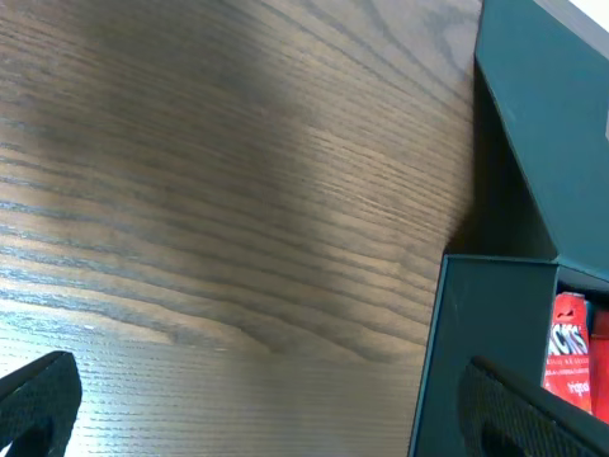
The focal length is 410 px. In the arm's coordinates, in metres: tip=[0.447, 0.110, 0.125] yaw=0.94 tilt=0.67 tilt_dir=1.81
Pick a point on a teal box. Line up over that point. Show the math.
Teal box: at (558, 232)
Where the gripper would land: (146, 301)
Offset right in the image ≈ 0.230 m
Offset up in the image ≈ 0.038 m
Image right, in the arm's axes = (cos(yaw), sin(yaw)) = (cos(0.94), sin(0.94)) = (0.590, 0.808)
Image up, in the arm's axes = (-sin(yaw), cos(yaw)) = (-0.808, 0.590)
Move = offset right × image right + offset up × image up = 0.230 × (0.590, 0.808) + 0.038 × (-0.808, 0.590) = (0.105, 0.208) m
New position = tip + move = (0.447, 0.110) + (0.105, 0.208) = (0.552, 0.318) m
Length of the move = √(0.105² + 0.208²) = 0.233 m
Lined up to begin with (within 0.02 m)? 0.233 ≥ 0.02, so no
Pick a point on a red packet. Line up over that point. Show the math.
Red packet: at (567, 382)
Where the gripper would land: (146, 301)
Offset right in the image ≈ 0.285 m
Offset up in the image ≈ -0.068 m
Image right, in the arm's axes = (cos(yaw), sin(yaw)) = (cos(0.94), sin(0.94)) = (0.590, 0.808)
Image up, in the arm's axes = (-sin(yaw), cos(yaw)) = (-0.808, 0.590)
Move = offset right × image right + offset up × image up = 0.285 × (0.590, 0.808) + (-0.068) × (-0.808, 0.590) = (0.223, 0.190) m
New position = tip + move = (0.447, 0.110) + (0.223, 0.190) = (0.670, 0.300) m
Length of the move = √(0.223² + 0.190²) = 0.293 m
Lined up to begin with (within 0.02 m)? 0.293 ≥ 0.02, so no
